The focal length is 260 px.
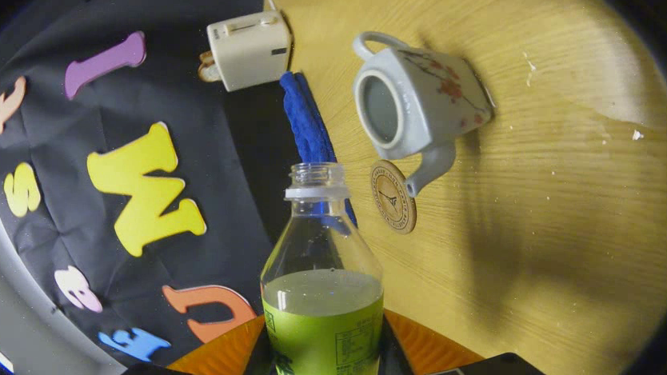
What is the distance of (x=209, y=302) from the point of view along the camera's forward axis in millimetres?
604

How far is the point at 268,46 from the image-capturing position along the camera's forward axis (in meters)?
0.383

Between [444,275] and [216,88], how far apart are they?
2.116 ft

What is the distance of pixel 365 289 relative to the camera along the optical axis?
97mm

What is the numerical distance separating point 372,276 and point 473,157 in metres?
0.166

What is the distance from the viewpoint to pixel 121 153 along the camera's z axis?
482mm

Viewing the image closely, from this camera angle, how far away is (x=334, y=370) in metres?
0.084

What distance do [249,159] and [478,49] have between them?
21.36 inches

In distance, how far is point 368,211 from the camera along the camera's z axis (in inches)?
18.53

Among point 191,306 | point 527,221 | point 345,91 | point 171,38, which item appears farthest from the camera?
point 191,306

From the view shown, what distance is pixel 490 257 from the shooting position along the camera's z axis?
0.208 m

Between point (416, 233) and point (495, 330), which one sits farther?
point (416, 233)

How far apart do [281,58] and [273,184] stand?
1.097ft

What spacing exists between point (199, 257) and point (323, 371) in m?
0.622

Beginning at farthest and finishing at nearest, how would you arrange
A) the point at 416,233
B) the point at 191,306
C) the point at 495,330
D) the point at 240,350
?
the point at 191,306, the point at 416,233, the point at 495,330, the point at 240,350

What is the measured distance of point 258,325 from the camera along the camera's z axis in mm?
111

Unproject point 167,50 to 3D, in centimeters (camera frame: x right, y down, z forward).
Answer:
(-42.2, -42.3, 46.3)

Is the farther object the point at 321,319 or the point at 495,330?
the point at 495,330

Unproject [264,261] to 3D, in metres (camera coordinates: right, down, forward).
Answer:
(-0.183, 0.223, 0.625)

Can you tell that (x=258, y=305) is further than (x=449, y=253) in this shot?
Yes

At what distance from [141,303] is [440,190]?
0.881 meters

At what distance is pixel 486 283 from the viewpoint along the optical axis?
21.8 cm

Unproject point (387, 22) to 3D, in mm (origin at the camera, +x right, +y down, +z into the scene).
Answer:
(62, -207, 218)
